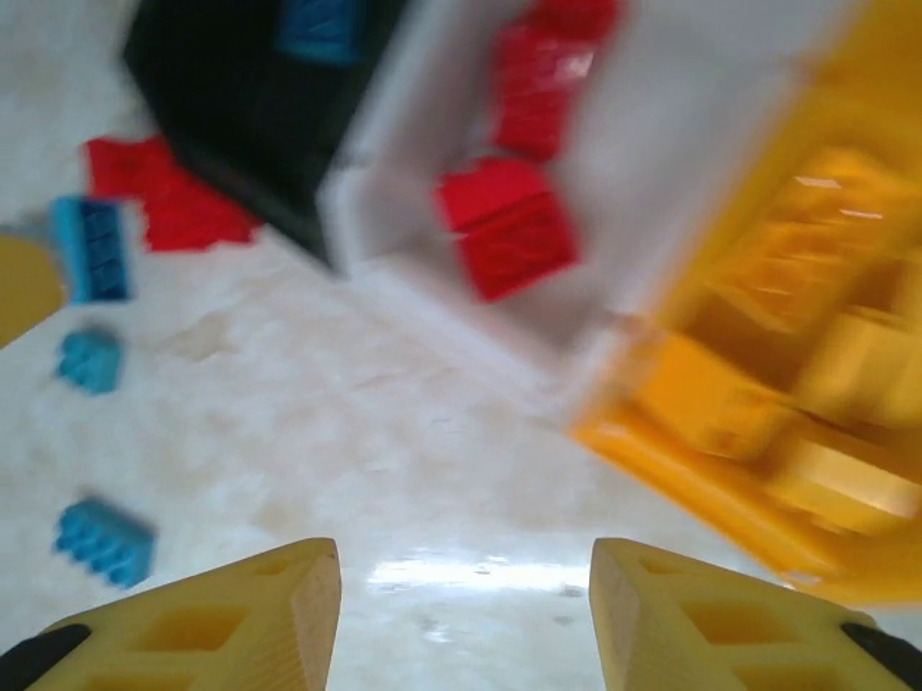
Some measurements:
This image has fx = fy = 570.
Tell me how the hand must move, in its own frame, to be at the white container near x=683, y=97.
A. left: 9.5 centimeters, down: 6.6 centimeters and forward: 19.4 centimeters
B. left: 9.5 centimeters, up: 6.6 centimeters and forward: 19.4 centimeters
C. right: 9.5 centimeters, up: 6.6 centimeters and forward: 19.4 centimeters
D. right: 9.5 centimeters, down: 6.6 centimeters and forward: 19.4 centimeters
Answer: C.
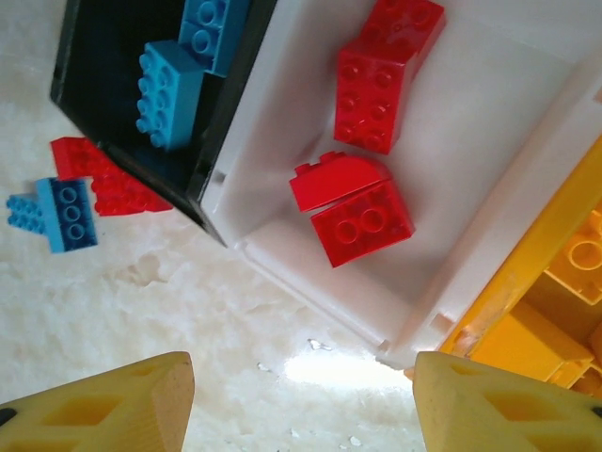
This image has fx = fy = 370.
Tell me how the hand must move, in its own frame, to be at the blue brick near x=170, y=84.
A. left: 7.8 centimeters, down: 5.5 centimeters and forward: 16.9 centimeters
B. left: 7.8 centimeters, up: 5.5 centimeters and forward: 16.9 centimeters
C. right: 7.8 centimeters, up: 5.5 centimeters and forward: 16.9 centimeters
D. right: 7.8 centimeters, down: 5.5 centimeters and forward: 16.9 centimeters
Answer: B.
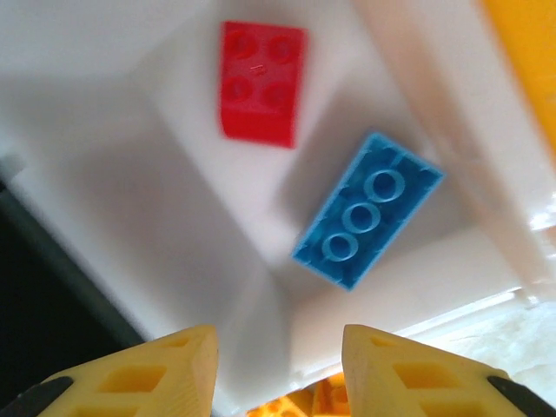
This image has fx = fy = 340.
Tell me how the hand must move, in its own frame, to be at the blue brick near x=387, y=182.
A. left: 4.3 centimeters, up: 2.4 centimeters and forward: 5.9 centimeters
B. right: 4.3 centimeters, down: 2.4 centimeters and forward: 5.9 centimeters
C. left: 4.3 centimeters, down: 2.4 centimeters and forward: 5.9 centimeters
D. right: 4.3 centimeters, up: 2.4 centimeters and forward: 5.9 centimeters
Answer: D.
